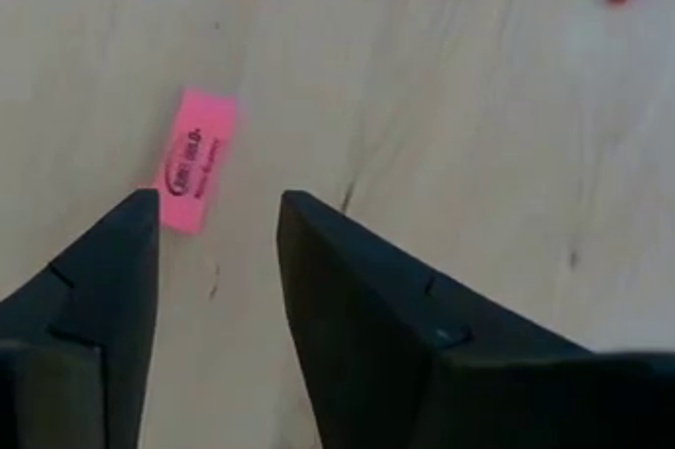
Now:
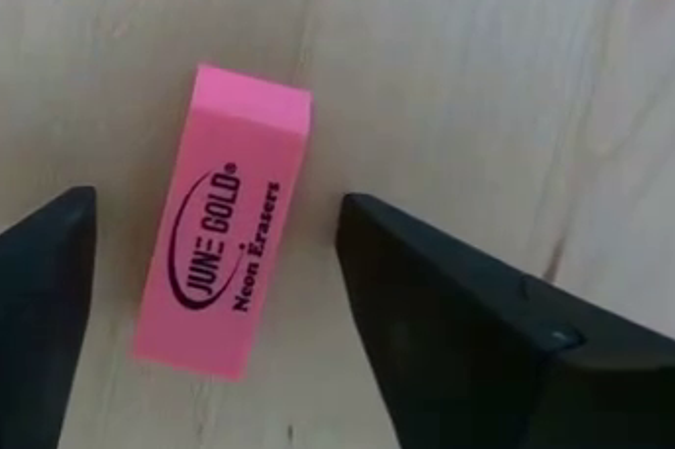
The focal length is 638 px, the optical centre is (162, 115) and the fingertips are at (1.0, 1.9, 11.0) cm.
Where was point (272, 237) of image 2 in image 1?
[214, 164]
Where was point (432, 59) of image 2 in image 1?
[292, 90]
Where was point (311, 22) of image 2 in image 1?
[239, 68]
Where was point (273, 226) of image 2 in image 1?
[215, 159]
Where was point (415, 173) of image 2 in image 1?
[282, 143]
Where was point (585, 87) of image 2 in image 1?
[362, 109]
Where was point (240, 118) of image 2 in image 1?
[203, 110]
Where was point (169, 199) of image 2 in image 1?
[168, 144]
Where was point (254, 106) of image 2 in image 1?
[209, 101]
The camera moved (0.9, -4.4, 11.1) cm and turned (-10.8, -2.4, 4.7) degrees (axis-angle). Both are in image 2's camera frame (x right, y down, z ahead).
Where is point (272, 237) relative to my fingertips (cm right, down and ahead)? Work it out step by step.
In image 1: (214, 164)
Lens distortion: small
Without the rotation = (214, 164) rotated by (10.8, 2.4, -4.7) degrees = (240, 38)
Parallax in y = 38 - 237 = -199 px
Pixels from centre = 38 - 115 = -77 px
Depth = (focal length * move down - pixels from centre * move ahead) / parallax = (638 * (-4.4) - (-77) * 11.1) / (-199) = (-2807.2 - (-854.7)) / (-199) = -1952.5 / (-199) = 9.8 cm
Right of the camera = (x - centre x) * depth / focal length = (272 - 162) * 9.8 / 638 = 1.7 cm
Down from the camera = (y - centre y) * depth / focal length = (237 - 115) * 9.8 / 638 = 1.9 cm
From the fingertips = (right, down, depth) - fingertips = (1.7, 1.9, 9.8) - (1.0, 1.9, 11.0) = (0.7, 0.0, -1.2) cm
Between the fingers? yes
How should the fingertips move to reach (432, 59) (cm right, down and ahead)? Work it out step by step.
In image 1: (292, 90)
Lens distortion: small
Without the rotation = (292, 90) rotated by (10.8, 2.4, -4.7) degrees = (316, -46)
Parallax in x = 316 - 432 = -116 px
Pixels from centre = 316 - 162 = 154 px
Depth = (focal length * move right - pixels from centre * move ahead) / parallax = (638 * 0.9 - 154 * 11.1) / (-116) = (574.2 - 1709.4) / (-116) = -1135.2 / (-116) = 9.8 cm
Right of the camera = (x - centre x) * depth / focal length = (432 - 162) * 9.8 / 638 = 4.1 cm
Down from the camera = (y - centre y) * depth / focal length = (59 - 115) * 9.8 / 638 = -0.9 cm
From the fingertips = (right, down, depth) - fingertips = (4.1, -0.9, 9.8) - (1.0, 1.9, 11.0) = (3.1, -2.8, -1.2) cm
Between the fingers? no
